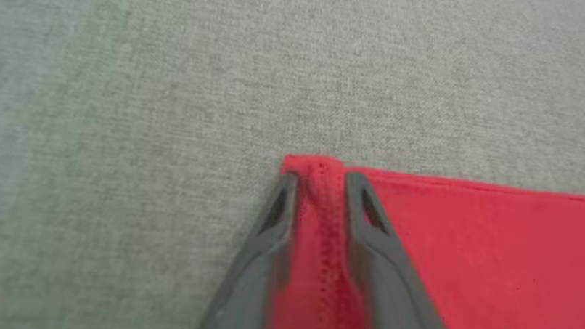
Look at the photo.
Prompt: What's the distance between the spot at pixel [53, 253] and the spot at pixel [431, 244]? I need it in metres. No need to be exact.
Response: 0.09 meters

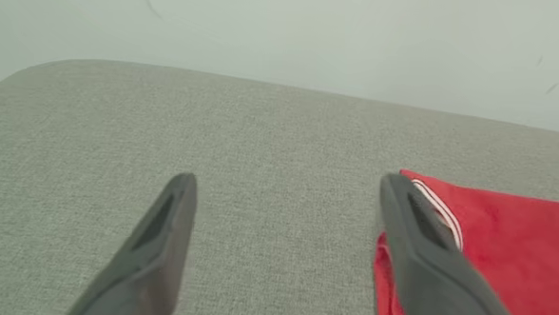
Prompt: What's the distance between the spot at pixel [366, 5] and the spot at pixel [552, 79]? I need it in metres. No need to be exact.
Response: 0.27 meters

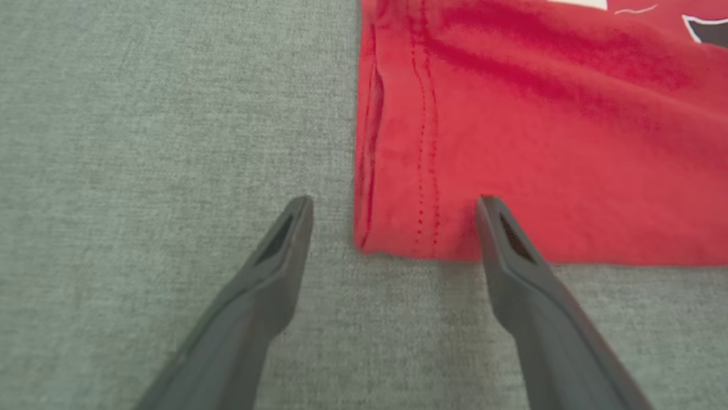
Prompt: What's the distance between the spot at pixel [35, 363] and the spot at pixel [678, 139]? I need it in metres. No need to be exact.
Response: 0.18 meters

